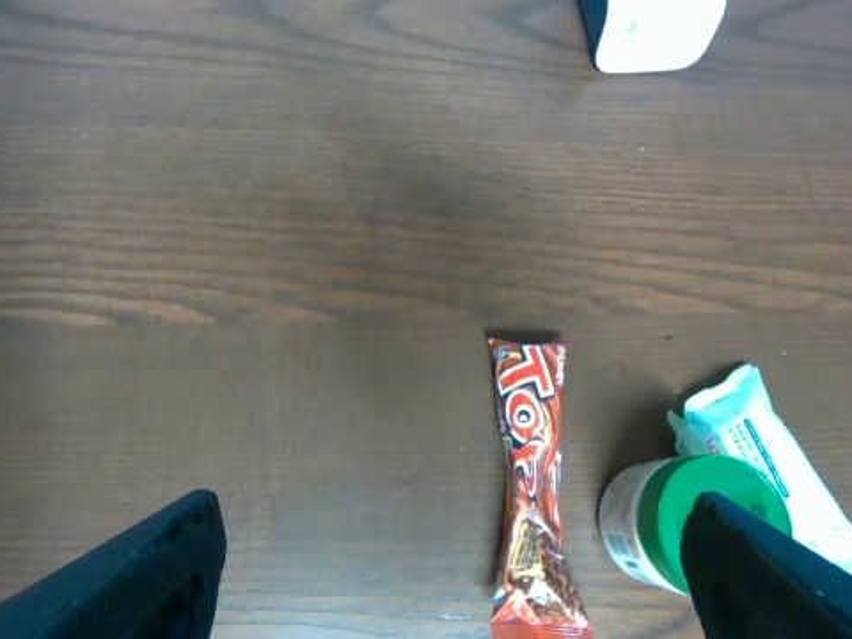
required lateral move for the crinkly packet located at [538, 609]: right
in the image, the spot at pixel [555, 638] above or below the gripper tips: below
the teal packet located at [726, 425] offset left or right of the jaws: 16.2 cm to the right
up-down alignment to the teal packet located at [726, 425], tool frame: 13.0 cm down
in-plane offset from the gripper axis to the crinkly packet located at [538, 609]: 4.5 cm to the right, 18.8 cm down
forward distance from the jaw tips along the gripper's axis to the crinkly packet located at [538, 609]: 12.6 cm
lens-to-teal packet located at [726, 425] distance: 33.5 cm
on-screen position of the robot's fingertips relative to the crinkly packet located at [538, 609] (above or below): above
